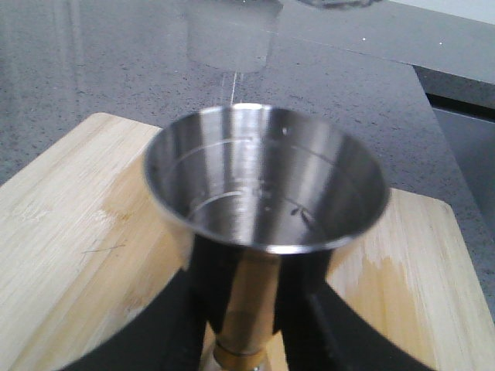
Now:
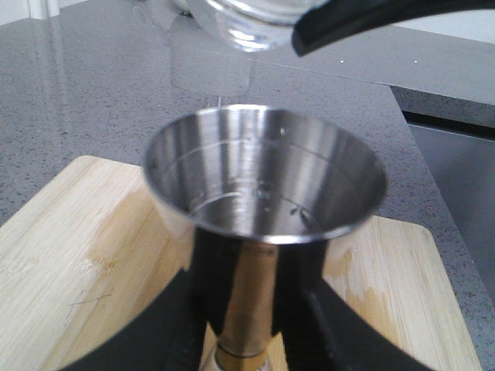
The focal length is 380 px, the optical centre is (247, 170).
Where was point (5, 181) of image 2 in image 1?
[21, 134]
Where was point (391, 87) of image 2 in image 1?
[414, 67]
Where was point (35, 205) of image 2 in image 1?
[51, 156]
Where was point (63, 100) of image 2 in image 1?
[79, 61]
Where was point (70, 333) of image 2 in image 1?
[83, 279]
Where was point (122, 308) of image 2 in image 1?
[135, 259]
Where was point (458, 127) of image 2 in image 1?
[480, 112]
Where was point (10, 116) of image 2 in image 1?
[26, 72]
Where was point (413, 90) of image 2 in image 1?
[437, 71]
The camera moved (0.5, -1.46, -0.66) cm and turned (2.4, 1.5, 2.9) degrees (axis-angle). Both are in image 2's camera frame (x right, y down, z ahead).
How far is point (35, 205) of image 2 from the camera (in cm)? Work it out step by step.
Match in image 1: (51, 156)
Lens distortion: small
Corrected for the turn = (51, 156) rotated by (-2.4, -1.5, -2.9) degrees = (38, 182)
Disparity in y = 182 - 205 = -23 px
Pixels from centre = 182 - 170 = 12 px
Depth = (focal length * move down - pixels from centre * move ahead) / disparity = (380 * (-1.46) - 12 * (-0.66)) / (-23) = (-554.8 - (-7.92)) / (-23) = -546.88 / (-23) = 23.8 cm
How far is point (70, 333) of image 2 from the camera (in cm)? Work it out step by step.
Match in image 1: (83, 279)
Lens distortion: small
Corrected for the turn = (83, 279) rotated by (-2.4, -1.5, -2.9) degrees = (75, 307)
Disparity in y = 307 - 333 = -26 px
Pixels from centre = 307 - 170 = 137 px
Depth = (focal length * move down - pixels from centre * move ahead) / disparity = (380 * (-1.46) - 137 * (-0.66)) / (-26) = (-554.8 - (-90.42)) / (-26) = -464.38 / (-26) = 17.9 cm
